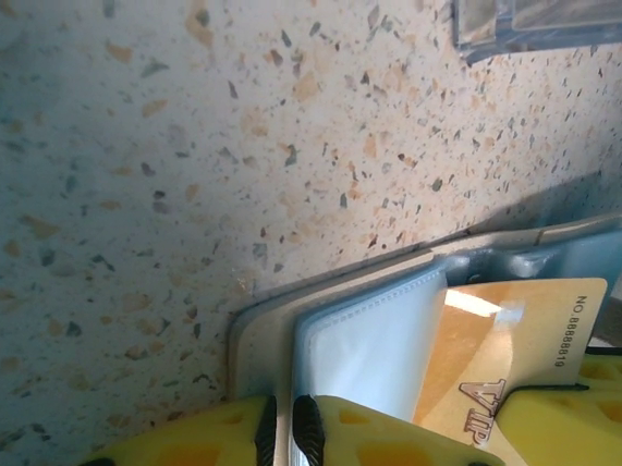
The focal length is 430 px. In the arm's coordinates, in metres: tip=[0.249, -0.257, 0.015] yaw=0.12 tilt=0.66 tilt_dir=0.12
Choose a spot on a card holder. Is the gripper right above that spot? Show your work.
Card holder: at (355, 348)
Where the gripper would land: (290, 416)
Gap right in the picture ~ 0.020 m
Gap up in the picture ~ 0.009 m
Picture right, in the arm's axes = (cos(yaw), sin(yaw)) = (cos(0.12), sin(0.12)) = (0.993, 0.120)
Picture up, in the arm's axes = (-sin(yaw), cos(yaw)) = (-0.120, 0.993)
Move = gap right * picture right + gap up * picture up = 0.020 * (0.993, 0.120) + 0.009 * (-0.120, 0.993) = (0.019, 0.011) m
New position = tip + move = (0.249, -0.257) + (0.019, 0.011) = (0.268, -0.246) m
Distance to move = sqrt(0.019**2 + 0.011**2) = 0.022 m
Lined up (within 0.02 m)? 0.022 >= 0.02, so no
